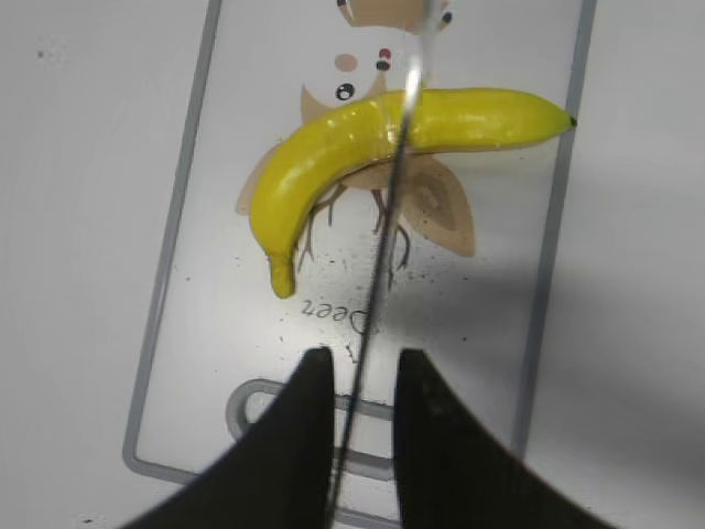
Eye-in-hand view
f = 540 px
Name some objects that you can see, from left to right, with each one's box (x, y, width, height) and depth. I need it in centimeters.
1. white cutting board: [135, 0, 447, 520]; 31.4 cm
2. yellow banana: [249, 88, 326, 210]; 28.1 cm

